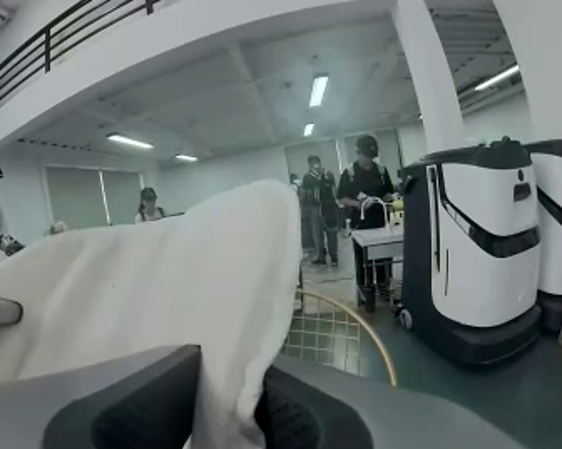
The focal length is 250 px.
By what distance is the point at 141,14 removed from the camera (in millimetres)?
1850

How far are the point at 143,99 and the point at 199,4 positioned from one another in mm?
1846

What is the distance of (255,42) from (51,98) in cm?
232.6

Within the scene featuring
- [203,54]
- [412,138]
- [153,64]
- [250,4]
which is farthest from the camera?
[412,138]

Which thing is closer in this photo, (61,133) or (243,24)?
(243,24)

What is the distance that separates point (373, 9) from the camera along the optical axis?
1739mm

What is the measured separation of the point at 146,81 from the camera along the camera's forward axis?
98.91 inches

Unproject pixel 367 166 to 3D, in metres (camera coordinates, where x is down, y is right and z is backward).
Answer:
(-0.547, 0.840, -2.461)

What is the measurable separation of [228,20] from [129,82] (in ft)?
5.129

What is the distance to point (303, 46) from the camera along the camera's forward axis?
8.575ft

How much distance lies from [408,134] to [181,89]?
17.106 ft

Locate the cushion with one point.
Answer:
(211, 387)

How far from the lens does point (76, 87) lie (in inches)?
71.56

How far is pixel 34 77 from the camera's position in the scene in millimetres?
1987

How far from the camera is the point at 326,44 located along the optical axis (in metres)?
2.650

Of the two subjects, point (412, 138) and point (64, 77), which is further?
point (412, 138)

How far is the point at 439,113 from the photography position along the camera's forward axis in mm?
1721

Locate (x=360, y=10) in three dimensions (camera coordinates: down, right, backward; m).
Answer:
(-1.708, 0.742, -1.750)
